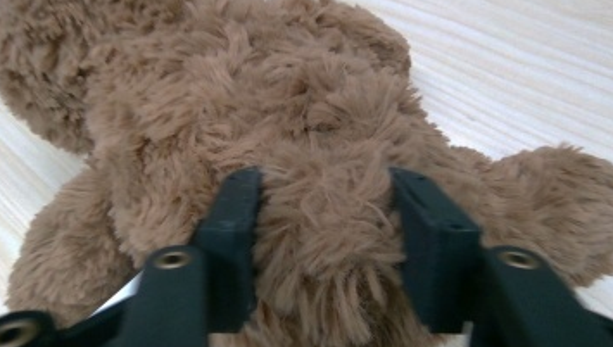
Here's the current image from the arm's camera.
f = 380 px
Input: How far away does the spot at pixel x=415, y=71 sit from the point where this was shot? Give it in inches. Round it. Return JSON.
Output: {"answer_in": 10}
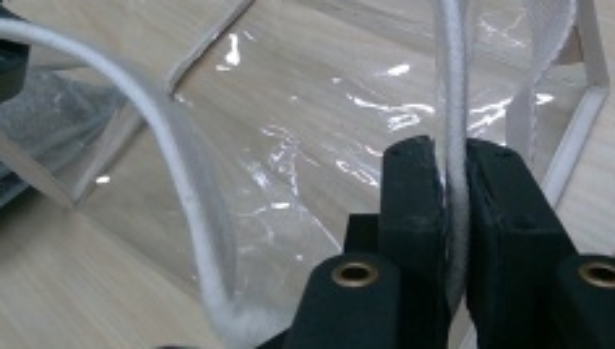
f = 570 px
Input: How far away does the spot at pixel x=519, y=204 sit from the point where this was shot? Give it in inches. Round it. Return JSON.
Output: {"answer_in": 3}
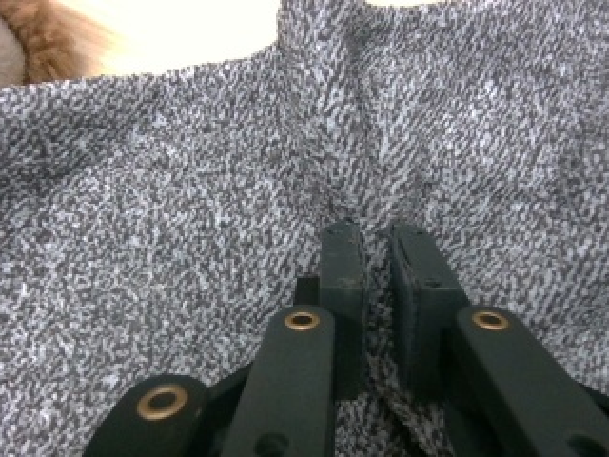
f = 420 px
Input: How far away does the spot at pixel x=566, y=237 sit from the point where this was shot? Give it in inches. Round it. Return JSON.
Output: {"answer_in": 5}
